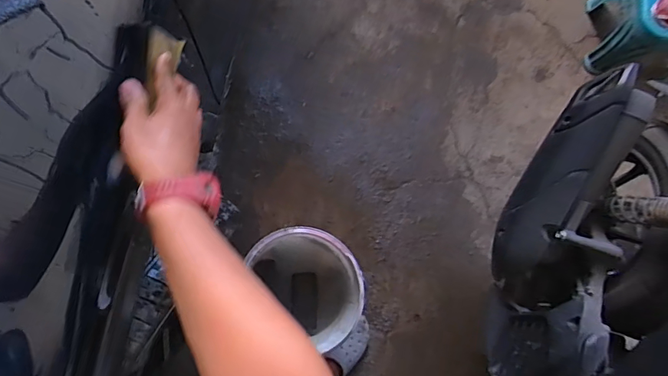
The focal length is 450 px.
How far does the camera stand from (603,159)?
1014 mm

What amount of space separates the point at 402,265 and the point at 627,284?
56.4 cm

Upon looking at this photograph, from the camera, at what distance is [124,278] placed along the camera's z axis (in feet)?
1.81

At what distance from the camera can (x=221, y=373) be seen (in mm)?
348

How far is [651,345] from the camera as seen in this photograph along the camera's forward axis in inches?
32.41

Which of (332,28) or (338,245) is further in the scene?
(332,28)

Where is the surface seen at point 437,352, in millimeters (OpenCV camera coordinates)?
(286, 464, 1353)

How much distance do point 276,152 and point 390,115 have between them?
39.7 cm

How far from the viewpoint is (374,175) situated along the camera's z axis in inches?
57.56

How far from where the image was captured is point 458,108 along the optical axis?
5.033 ft

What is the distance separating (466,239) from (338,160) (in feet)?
1.56

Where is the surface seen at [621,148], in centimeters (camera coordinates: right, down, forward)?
(59.9, -8.7, 102.0)

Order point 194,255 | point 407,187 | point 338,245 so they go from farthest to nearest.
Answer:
point 407,187
point 338,245
point 194,255

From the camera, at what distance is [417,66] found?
5.053 ft

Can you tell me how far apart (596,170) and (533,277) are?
0.31m

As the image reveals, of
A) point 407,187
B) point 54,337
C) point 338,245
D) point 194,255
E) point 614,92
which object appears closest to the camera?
point 194,255

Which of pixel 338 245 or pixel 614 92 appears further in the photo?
pixel 338 245

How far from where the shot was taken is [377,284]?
142.0 cm

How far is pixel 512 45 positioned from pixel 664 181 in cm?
73.0

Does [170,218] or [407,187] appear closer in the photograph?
[170,218]

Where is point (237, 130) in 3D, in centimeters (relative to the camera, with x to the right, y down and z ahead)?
(-31.3, -18.6, 141.7)

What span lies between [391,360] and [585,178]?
0.77 meters

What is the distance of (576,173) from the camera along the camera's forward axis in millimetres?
1005
